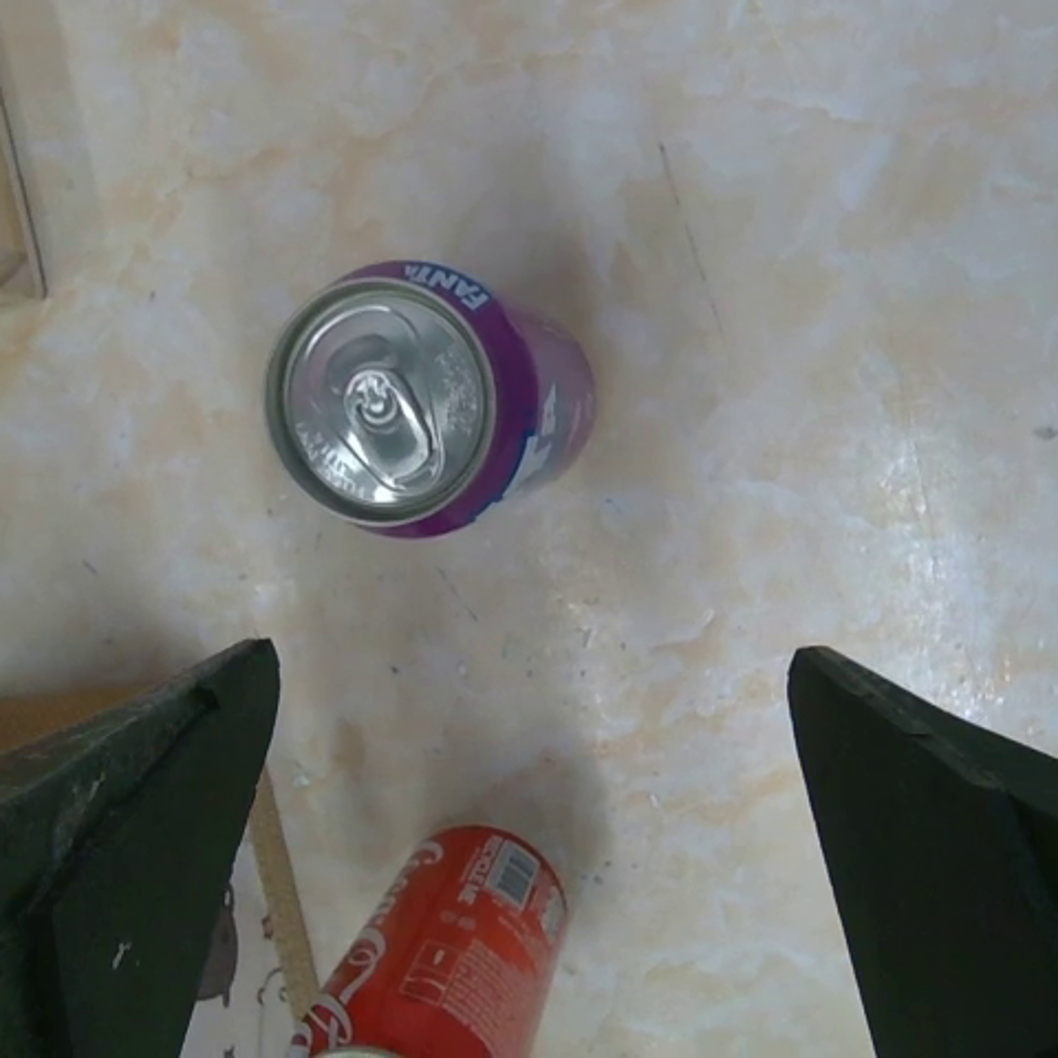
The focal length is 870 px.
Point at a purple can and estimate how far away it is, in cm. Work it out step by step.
Position in the image: (426, 397)
Opposite edges: (360, 524), (487, 289)
Span in the image = √((487 − 360)² + (524 − 289)²) = 267 px
True span ≈ 6.0 cm
Distance from the camera = focal length × true span ÷ span in the image = 870 × 6.0 ÷ 267 = 19.6 cm
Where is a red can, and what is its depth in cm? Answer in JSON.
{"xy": [446, 970], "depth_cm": 24.2}
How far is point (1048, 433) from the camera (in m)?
0.270
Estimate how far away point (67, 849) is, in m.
0.084
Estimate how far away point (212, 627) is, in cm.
33.6
